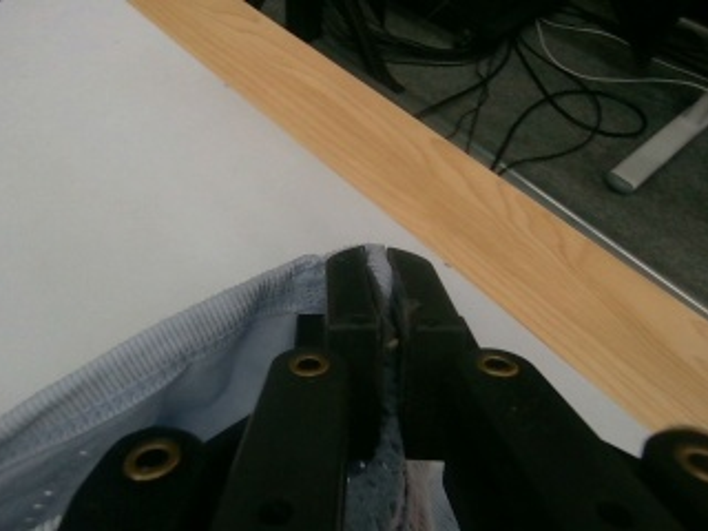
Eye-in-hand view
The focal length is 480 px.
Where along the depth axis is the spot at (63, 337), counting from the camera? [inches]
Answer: 8.5 inches, roughly.
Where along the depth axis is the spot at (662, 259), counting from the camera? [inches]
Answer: 43.2 inches, roughly.
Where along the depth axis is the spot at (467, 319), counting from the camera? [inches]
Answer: 9.7 inches, roughly.
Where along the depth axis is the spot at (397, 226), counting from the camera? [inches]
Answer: 10.8 inches, roughly.
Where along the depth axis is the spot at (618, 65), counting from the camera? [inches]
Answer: 60.4 inches, roughly.
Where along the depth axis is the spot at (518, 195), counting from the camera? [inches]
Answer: 12.8 inches, roughly.
